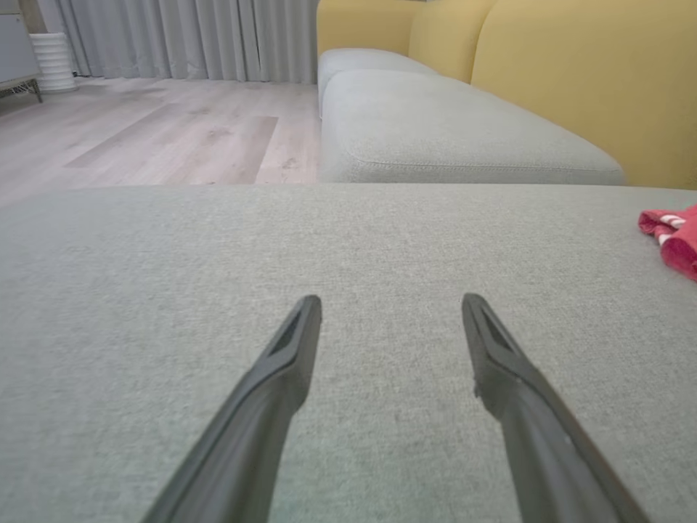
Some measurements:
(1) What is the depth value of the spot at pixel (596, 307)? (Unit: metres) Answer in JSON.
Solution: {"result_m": 0.191}
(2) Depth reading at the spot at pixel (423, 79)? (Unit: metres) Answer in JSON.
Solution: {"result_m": 1.119}
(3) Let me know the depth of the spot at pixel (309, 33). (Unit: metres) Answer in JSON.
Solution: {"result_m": 3.164}
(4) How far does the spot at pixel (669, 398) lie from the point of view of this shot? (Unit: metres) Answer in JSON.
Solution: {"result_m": 0.142}
